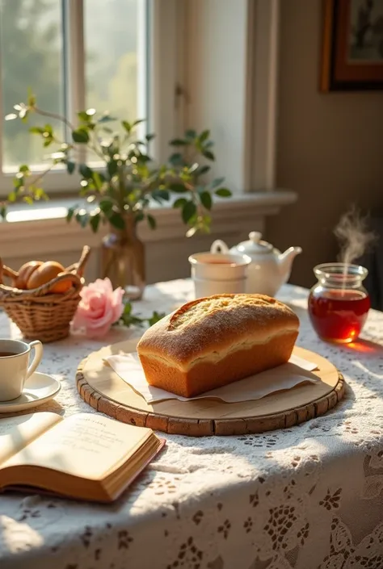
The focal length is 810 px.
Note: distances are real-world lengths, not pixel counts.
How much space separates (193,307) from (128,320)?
333 mm

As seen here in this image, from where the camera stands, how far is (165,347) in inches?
47.0

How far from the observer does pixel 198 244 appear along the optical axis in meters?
2.56

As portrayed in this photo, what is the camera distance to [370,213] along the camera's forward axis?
2955 millimetres

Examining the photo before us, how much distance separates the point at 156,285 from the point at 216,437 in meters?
0.91

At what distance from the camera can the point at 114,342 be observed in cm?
153

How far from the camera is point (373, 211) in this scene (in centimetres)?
298

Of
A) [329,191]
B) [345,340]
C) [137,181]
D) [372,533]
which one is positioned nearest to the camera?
[372,533]

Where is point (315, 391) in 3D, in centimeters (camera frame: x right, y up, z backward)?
(19, -16, -123)

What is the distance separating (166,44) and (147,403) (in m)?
1.70

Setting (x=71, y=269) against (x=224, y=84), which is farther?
(x=224, y=84)

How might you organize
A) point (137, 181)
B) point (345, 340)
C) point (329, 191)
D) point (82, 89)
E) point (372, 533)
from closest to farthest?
1. point (372, 533)
2. point (345, 340)
3. point (137, 181)
4. point (82, 89)
5. point (329, 191)

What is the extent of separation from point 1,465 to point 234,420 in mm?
326

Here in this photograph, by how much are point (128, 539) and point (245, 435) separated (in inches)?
11.2

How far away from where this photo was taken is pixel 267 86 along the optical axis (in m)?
2.54

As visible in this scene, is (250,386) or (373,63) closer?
(250,386)

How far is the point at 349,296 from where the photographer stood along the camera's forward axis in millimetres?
1513

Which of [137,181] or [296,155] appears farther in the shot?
[296,155]

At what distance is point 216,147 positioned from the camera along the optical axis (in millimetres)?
2656

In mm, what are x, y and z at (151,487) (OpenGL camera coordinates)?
(-47, -240, -957)

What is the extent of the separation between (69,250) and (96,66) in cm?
61

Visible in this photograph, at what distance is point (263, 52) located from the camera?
2.50 metres

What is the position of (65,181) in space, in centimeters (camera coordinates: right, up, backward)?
(-39, 31, -249)
